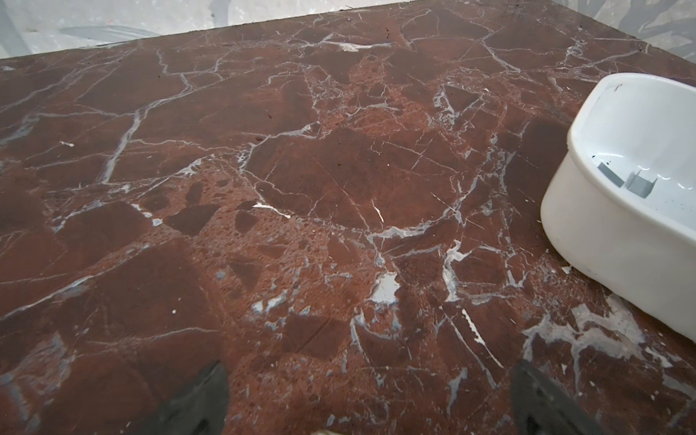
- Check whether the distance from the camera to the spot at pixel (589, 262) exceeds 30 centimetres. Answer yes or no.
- no
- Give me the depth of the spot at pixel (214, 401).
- 9.2 centimetres
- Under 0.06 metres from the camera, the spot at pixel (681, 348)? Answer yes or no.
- no
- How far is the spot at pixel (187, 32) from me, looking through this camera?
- 36.0 centimetres
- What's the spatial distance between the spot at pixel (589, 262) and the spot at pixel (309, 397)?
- 16.9 centimetres
